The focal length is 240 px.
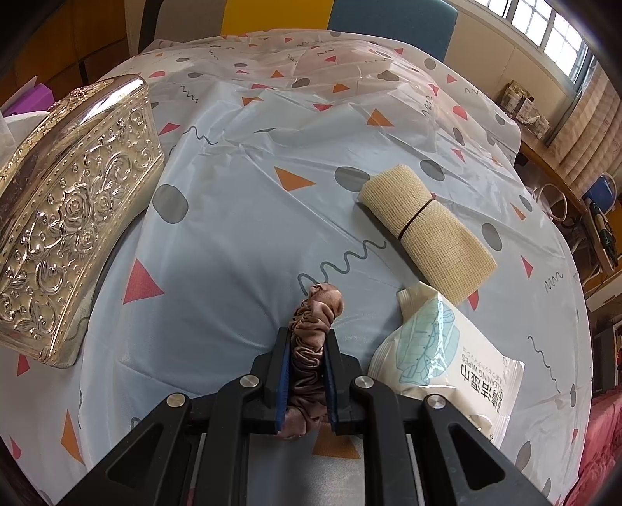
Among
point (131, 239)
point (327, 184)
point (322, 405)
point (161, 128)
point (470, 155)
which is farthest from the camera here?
point (470, 155)

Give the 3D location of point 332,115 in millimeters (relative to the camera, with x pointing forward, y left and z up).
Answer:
(209, -28, 161)

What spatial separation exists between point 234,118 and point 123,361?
0.24m

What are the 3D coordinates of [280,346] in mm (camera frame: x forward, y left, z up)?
(100, 11, -33)

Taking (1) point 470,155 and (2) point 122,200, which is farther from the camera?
(1) point 470,155

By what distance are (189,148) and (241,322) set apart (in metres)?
0.16

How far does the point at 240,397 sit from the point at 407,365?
0.06 m

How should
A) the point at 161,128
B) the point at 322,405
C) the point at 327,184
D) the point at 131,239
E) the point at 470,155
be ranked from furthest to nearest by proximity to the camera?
1. the point at 470,155
2. the point at 161,128
3. the point at 327,184
4. the point at 131,239
5. the point at 322,405

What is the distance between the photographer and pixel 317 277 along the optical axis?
145 mm

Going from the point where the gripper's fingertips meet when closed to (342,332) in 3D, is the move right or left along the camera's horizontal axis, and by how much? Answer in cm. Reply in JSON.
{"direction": "right", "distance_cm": 2.0}

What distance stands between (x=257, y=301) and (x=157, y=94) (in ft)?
1.26

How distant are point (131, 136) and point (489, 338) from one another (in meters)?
0.28

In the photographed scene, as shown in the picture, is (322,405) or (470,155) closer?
(322,405)

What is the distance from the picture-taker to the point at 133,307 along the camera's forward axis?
0.11 m

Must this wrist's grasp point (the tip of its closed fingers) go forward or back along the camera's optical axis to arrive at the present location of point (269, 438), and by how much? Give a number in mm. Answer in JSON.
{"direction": "back", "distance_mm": 31}

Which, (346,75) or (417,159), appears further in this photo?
(346,75)

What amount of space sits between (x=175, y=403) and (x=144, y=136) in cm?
15.6

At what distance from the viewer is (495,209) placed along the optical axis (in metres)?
0.21

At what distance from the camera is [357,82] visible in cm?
24.7

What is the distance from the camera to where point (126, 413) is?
86 millimetres

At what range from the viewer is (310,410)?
98 mm

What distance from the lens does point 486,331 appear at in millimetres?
140

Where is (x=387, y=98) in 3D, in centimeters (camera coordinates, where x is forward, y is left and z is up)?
(21.7, -9.7, 20.5)

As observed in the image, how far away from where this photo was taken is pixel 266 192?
169mm

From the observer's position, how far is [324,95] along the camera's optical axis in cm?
26.7

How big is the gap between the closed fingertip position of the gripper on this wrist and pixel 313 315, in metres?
0.02

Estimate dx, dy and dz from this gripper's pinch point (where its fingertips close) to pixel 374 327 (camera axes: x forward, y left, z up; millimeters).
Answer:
(5, -40, 4)
